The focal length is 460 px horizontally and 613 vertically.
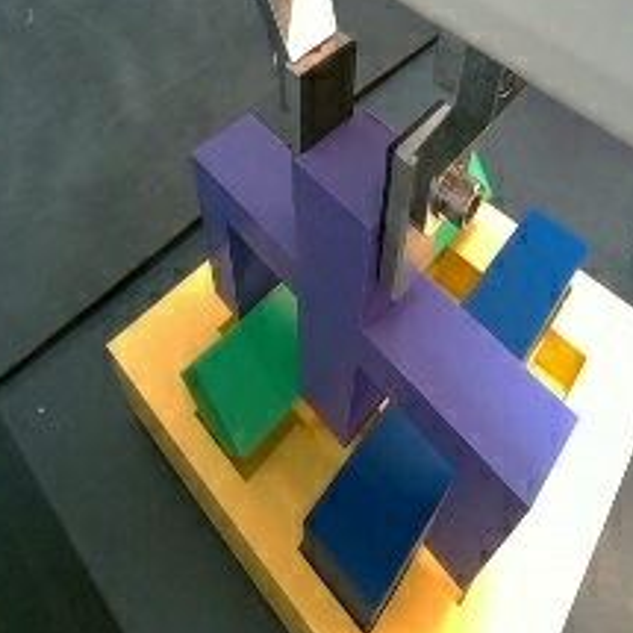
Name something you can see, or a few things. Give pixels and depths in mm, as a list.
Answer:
- yellow board [169, 381]: 240 mm
- blue block [390, 499]: 182 mm
- green block [248, 381]: 209 mm

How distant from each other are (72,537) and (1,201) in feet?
0.542

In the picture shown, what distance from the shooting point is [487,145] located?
443 millimetres

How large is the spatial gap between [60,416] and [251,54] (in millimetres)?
261

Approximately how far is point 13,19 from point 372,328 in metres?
0.299

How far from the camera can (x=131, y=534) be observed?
254 mm

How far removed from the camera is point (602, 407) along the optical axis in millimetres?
238

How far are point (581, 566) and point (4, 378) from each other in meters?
0.340

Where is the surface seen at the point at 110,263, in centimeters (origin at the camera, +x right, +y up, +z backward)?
(-14.7, 2.8, -33.2)

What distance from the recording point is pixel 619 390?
24.3 centimetres

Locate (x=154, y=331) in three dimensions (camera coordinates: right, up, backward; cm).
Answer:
(-8.9, -0.6, -25.5)

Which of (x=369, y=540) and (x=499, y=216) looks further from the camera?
(x=499, y=216)

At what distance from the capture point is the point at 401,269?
0.423 feet

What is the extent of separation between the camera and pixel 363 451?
0.627 feet

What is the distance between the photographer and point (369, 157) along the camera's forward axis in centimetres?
13.9

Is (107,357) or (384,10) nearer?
(107,357)

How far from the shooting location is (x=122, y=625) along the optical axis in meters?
0.232

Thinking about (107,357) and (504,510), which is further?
(107,357)
